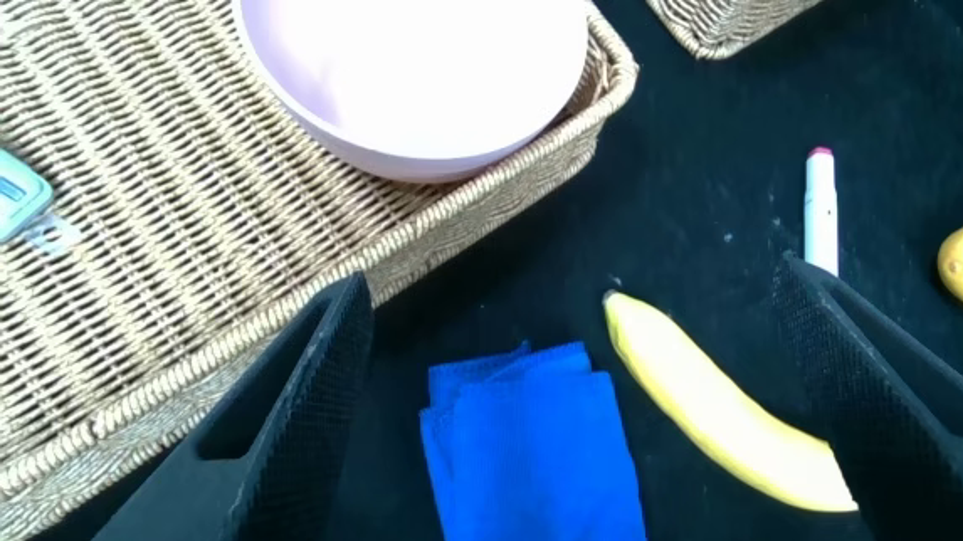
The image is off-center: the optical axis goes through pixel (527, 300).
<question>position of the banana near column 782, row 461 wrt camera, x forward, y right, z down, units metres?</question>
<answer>(0.264, 0.125, 0.079)</answer>
